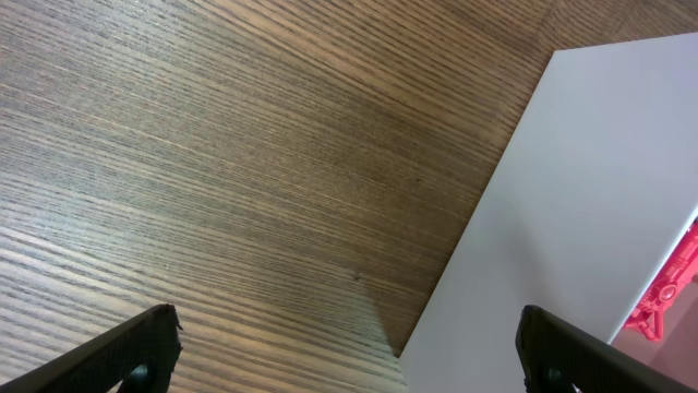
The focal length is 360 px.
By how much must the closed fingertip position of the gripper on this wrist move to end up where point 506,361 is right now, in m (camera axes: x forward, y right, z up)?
(0.039, 0.061, -0.029)

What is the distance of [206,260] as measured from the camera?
0.174 meters

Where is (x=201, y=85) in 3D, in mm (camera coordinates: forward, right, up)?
(150, -63, 48)

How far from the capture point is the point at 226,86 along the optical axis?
15.2 centimetres

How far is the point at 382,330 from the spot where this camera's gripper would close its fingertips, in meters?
0.117

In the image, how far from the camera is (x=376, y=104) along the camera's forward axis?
164mm

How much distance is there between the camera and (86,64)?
0.141 metres

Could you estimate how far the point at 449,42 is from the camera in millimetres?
161

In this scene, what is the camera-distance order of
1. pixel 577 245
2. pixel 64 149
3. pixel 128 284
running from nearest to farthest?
pixel 577 245
pixel 64 149
pixel 128 284

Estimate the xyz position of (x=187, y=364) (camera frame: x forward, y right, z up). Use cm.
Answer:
(18.9, -8.8, -9.0)

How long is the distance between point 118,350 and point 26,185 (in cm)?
12.6

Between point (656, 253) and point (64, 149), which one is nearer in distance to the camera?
point (656, 253)

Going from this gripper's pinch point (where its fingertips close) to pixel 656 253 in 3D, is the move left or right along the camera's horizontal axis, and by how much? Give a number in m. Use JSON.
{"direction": "right", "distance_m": 0.087}

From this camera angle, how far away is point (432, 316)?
0.193 meters

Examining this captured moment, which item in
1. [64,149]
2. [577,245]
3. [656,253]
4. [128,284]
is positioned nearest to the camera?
[656,253]

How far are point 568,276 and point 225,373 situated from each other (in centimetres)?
17.7

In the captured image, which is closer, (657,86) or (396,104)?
(657,86)

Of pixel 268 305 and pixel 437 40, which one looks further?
pixel 268 305

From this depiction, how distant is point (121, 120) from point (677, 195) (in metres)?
0.198

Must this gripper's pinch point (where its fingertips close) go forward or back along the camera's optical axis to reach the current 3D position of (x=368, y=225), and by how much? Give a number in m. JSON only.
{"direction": "forward", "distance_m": 0.086}

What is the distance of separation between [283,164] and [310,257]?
1.97 inches

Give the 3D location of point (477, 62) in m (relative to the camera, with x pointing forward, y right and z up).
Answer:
(0.166, 0.060, 0.063)

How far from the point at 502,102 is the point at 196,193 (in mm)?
153

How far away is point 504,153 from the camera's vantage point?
180 mm

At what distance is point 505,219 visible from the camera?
0.533 ft

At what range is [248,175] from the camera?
0.165 m

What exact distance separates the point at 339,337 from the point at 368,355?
0.022 meters
